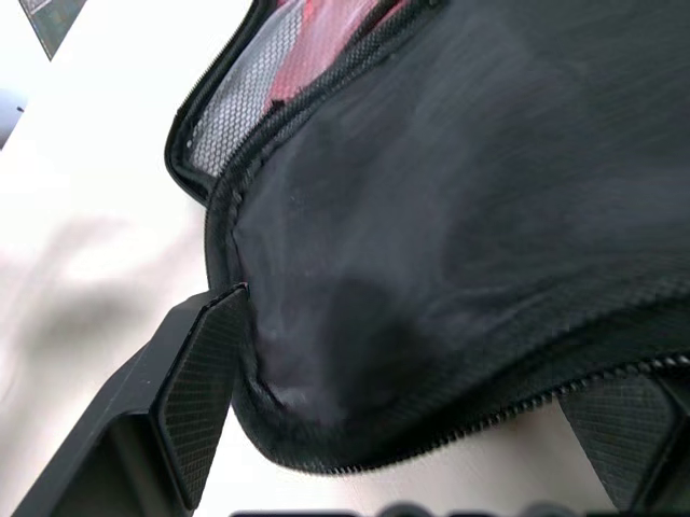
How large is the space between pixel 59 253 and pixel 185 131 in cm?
15.9

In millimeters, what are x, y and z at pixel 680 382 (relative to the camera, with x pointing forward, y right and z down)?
(60, 49, 18)

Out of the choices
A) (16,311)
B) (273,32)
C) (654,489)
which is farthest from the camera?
(16,311)

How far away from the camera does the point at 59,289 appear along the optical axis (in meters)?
0.268

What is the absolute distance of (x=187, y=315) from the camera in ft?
0.261

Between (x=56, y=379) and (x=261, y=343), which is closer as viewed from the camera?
(x=261, y=343)

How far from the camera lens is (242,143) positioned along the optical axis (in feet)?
0.564

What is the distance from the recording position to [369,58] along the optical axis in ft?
0.464

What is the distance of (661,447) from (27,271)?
0.364 metres

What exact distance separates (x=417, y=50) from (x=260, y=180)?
0.070 meters

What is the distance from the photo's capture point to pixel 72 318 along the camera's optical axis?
9.67 inches

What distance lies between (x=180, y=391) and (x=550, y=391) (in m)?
0.063

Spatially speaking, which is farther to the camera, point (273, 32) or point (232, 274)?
point (273, 32)

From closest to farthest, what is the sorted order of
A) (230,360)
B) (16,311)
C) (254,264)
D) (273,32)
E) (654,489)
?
(654,489) → (230,360) → (254,264) → (273,32) → (16,311)

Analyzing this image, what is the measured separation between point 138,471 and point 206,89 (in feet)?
0.608

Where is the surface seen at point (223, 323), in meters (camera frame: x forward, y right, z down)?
(0.087, -0.024, 0.013)

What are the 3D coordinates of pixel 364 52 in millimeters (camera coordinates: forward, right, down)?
(143, 9, -70)

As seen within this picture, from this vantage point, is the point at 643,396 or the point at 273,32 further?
the point at 273,32

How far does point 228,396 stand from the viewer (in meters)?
0.088

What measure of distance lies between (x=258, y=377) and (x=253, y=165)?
0.087m

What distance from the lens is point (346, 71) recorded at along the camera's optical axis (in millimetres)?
145

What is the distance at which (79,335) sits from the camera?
0.773ft

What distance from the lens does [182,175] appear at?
19.3cm
